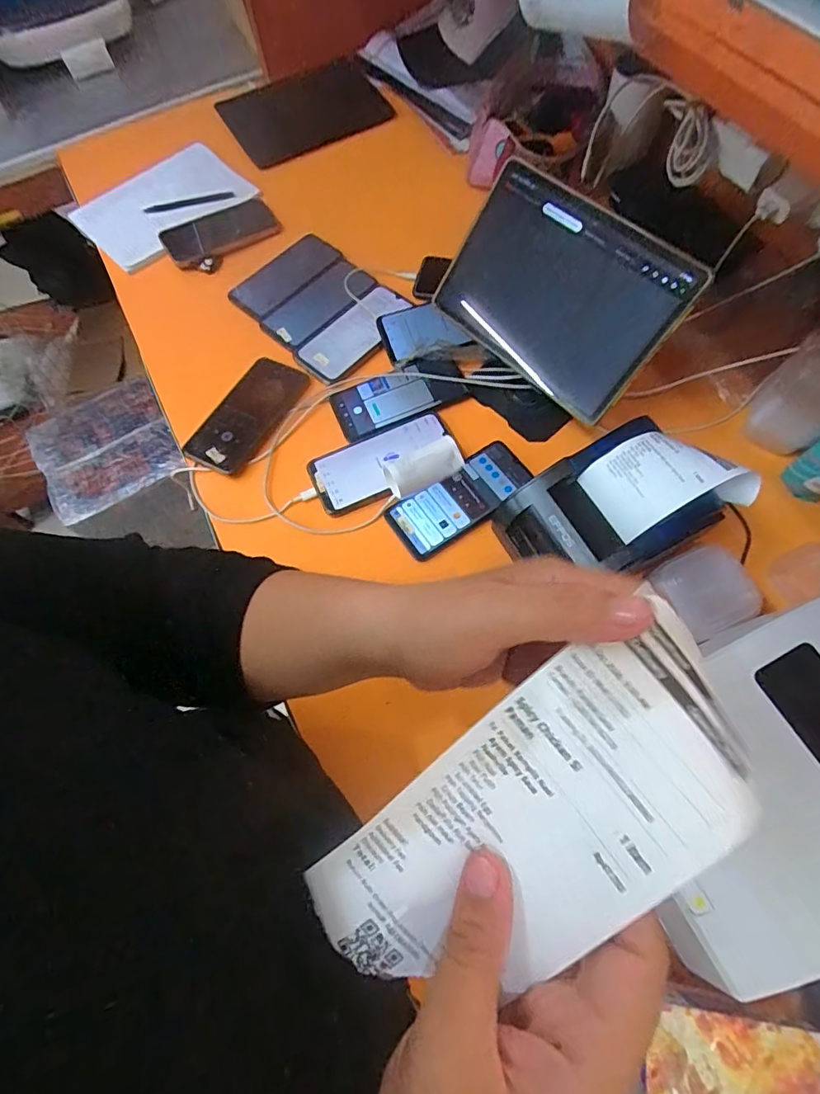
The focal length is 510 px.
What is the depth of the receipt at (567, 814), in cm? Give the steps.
Opposite edges: (334, 951), (702, 661)
True span across the line of sight ≈ 16.8 cm
Span in the image = √((702 - 334)² + (951 - 661)²) = 469 px
Depth = focal length × true span / span in the image = 510 × 16.8 / 469 = 18.3 cm
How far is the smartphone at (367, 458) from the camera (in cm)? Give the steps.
Opposite edges: (314, 489), (447, 433)
True span across the line of sight ≈ 17.1 cm
Span in the image = √((447 - 314)² + (489 - 433)²) = 144 px
Depth = focal length × true span / span in the image = 510 × 17.1 / 144 = 60.6 cm
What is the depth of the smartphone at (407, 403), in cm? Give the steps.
Opposite edges: (337, 420), (460, 372)
True span across the line of sight ≈ 16.7 cm
Span in the image = √((460 - 337)² + (420 - 372)²) = 132 px
Depth = focal length × true span / span in the image = 510 × 16.7 / 132 = 64.5 cm
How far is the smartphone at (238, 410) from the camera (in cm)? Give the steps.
Opposite edges: (291, 367), (207, 466)
True span across the line of sight ≈ 16.5 cm
Span in the image = √((291 - 207)² + (466 - 367)²) = 130 px
Depth = focal length × true span / span in the image = 510 × 16.5 / 130 = 64.7 cm
